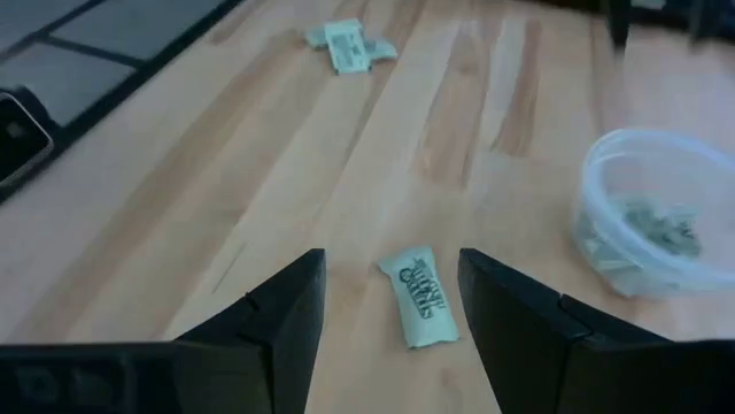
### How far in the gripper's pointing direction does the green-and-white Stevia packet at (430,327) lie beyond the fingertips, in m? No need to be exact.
0.06 meters

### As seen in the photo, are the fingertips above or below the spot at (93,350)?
Above

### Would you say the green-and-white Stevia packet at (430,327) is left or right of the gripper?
Right

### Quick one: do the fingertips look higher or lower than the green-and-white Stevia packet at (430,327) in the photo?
Higher

